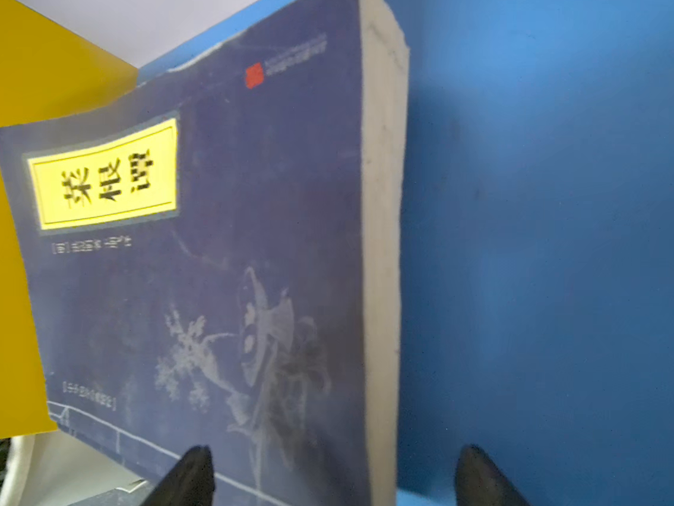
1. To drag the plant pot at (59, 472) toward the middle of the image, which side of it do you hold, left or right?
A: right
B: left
A
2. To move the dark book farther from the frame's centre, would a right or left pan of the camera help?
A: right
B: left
A
